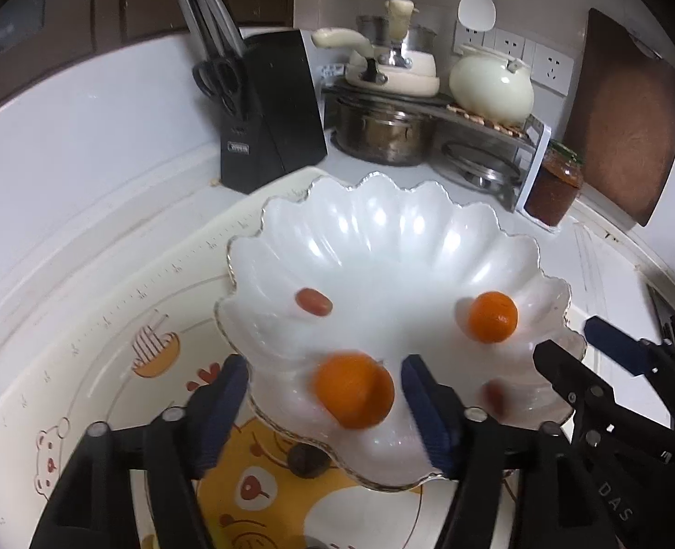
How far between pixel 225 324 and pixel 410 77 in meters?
0.464

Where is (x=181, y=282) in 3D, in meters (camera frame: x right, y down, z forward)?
(-0.159, 0.007, 0.260)

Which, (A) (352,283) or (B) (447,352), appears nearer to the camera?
(B) (447,352)

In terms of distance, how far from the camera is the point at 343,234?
281mm

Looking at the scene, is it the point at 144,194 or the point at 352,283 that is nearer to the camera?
the point at 352,283

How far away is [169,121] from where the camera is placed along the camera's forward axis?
0.302m

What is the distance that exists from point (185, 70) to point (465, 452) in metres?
0.463

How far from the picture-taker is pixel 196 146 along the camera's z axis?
0.364 metres

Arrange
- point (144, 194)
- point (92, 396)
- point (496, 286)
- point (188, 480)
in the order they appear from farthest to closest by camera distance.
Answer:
point (144, 194), point (496, 286), point (92, 396), point (188, 480)

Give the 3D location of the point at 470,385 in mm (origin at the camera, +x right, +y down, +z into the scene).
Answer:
(108, 87, 196)

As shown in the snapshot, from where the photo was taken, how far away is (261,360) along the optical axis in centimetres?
16.2

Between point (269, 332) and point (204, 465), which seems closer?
point (204, 465)

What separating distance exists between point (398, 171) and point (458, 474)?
0.494 meters

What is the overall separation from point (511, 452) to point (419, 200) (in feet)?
0.883

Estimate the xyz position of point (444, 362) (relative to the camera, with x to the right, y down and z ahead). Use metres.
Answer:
(0.088, 0.071, 0.212)

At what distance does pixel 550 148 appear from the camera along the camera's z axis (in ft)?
1.149

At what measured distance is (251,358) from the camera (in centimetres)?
15.4

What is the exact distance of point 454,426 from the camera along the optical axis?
70mm

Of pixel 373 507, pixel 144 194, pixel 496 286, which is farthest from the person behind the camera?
pixel 144 194

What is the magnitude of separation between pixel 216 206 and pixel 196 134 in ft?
0.415

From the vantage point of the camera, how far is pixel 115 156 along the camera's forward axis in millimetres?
258

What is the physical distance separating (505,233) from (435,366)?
0.524 feet

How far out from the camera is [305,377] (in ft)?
0.601
